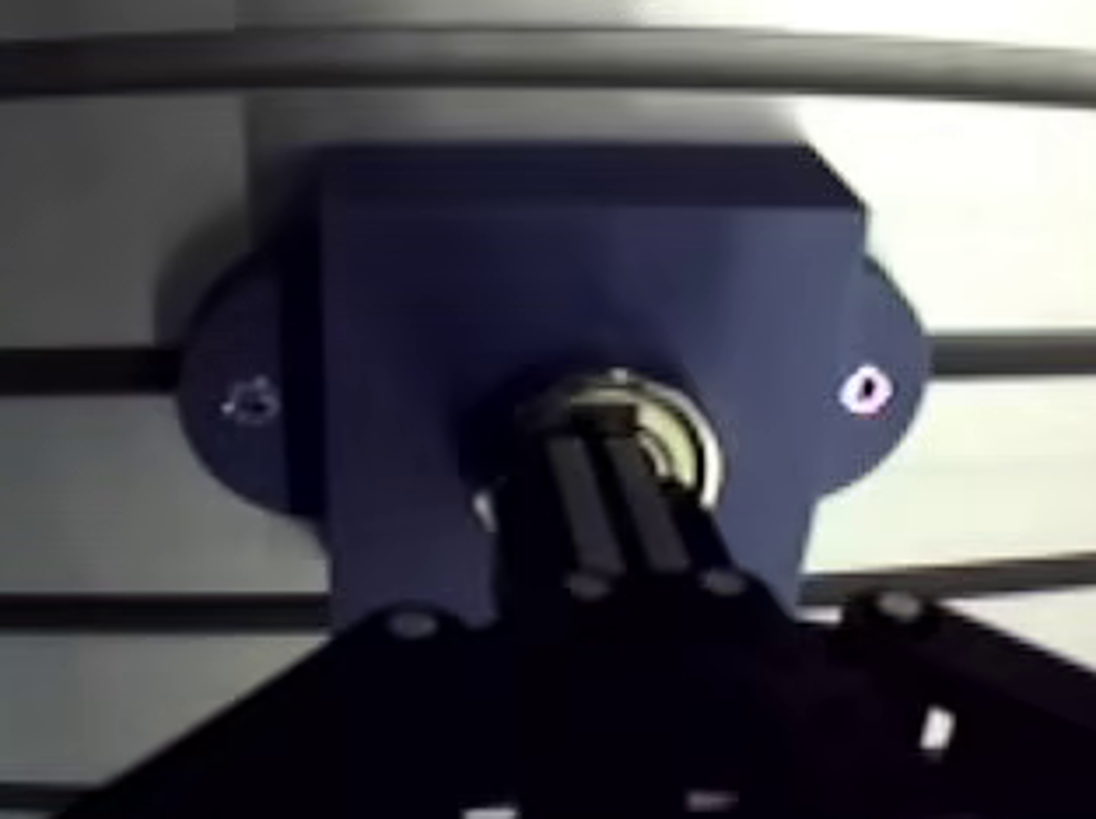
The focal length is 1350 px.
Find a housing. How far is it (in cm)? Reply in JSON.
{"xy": [435, 292], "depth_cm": 17.7}
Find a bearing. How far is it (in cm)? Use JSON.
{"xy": [642, 425], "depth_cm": 17.8}
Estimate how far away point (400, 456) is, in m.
0.189
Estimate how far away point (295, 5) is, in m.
0.182
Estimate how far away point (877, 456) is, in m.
0.208
